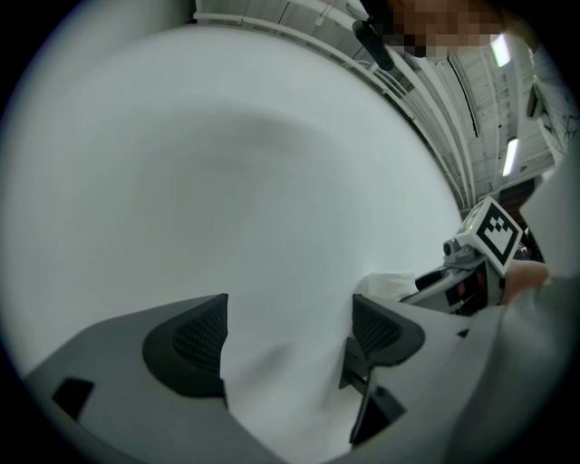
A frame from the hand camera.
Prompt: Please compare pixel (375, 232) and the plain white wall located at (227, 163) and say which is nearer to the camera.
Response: The plain white wall located at (227, 163)

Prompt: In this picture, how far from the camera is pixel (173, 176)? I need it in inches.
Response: 4.6 inches

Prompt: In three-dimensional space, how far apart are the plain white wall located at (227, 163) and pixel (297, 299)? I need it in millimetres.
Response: 176 millimetres

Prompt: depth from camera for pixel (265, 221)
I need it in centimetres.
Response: 14.8 centimetres

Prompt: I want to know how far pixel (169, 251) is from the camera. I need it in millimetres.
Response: 103 millimetres

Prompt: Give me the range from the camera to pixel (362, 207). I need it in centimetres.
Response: 22.3 centimetres

